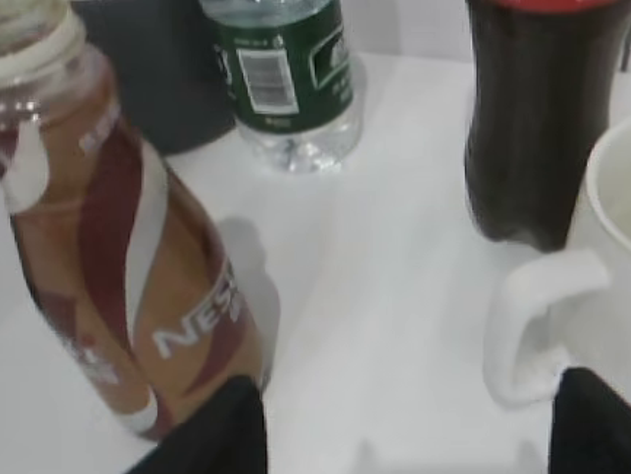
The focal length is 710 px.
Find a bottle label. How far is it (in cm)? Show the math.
Pixel: (289, 79)
Edges: (227, 84), (348, 57)
Apparent size = √((348 - 227)² + (84 - 57)²) = 124 px
Actual size ≈ 5.5 cm
Depth = focal length · actual size / apparent size = 710 · 5.5 / 124 = 31.5 cm
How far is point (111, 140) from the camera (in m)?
0.175
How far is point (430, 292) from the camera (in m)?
0.289
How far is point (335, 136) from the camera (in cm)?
33.7
